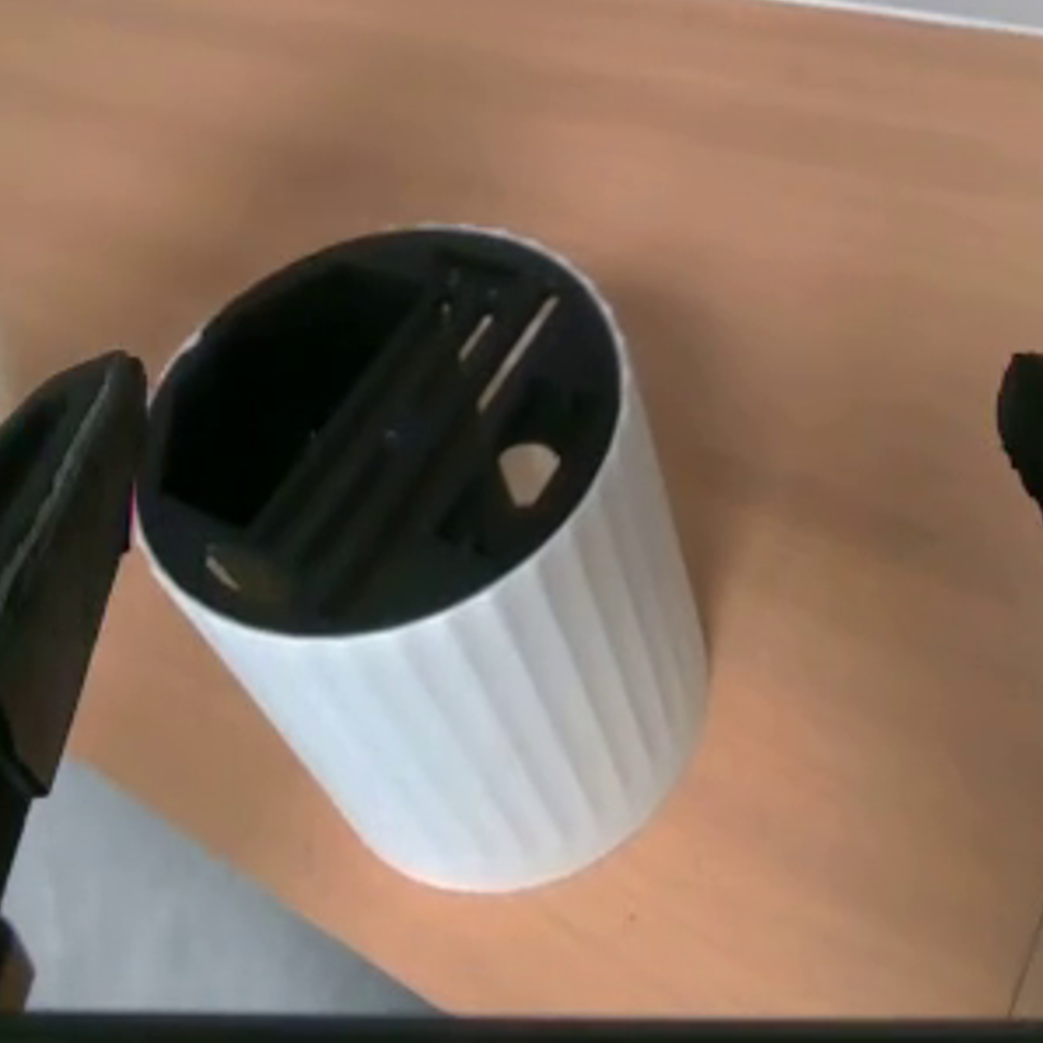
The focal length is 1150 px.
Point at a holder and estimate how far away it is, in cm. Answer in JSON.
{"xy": [467, 729], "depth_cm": 33.0}
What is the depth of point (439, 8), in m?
0.85
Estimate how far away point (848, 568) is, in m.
0.49
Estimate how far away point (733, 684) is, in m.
0.47
